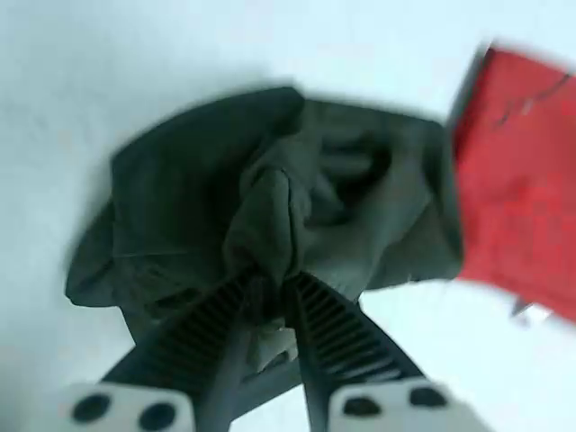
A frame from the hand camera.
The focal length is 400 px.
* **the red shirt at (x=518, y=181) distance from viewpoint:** 23.2 centimeters.
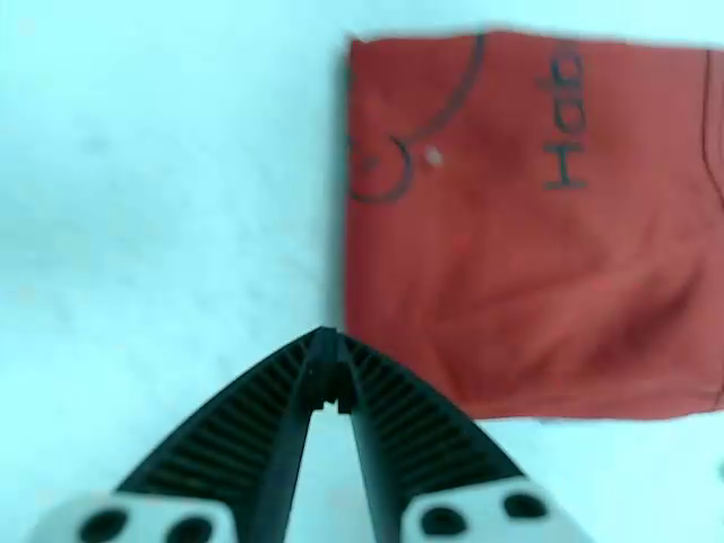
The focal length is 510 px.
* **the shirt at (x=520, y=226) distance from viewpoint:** 21.2 centimeters.
